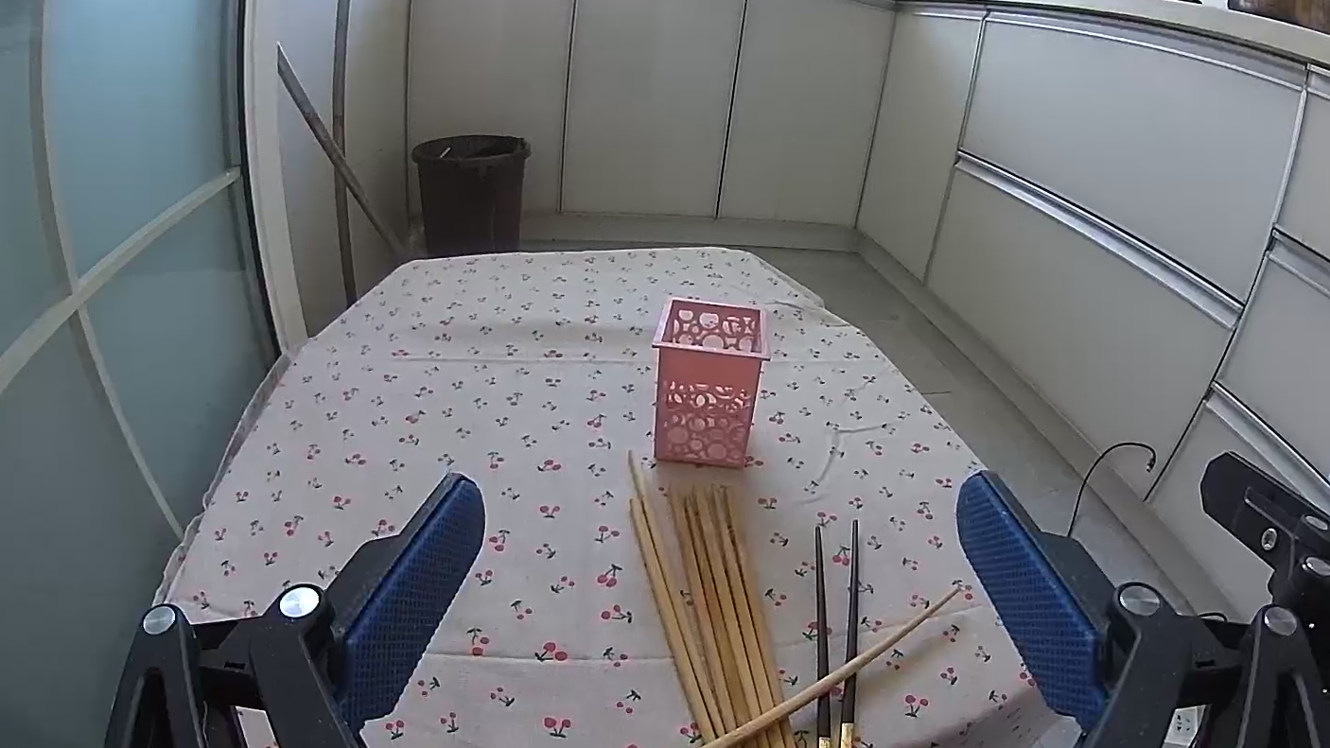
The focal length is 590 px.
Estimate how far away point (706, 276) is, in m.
0.72
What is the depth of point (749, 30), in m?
1.29
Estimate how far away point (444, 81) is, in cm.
117.6
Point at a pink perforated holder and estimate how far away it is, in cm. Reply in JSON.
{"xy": [695, 407], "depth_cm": 40.1}
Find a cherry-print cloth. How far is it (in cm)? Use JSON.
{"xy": [512, 372], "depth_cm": 49.9}
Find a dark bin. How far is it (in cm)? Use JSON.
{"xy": [469, 176], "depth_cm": 103.6}
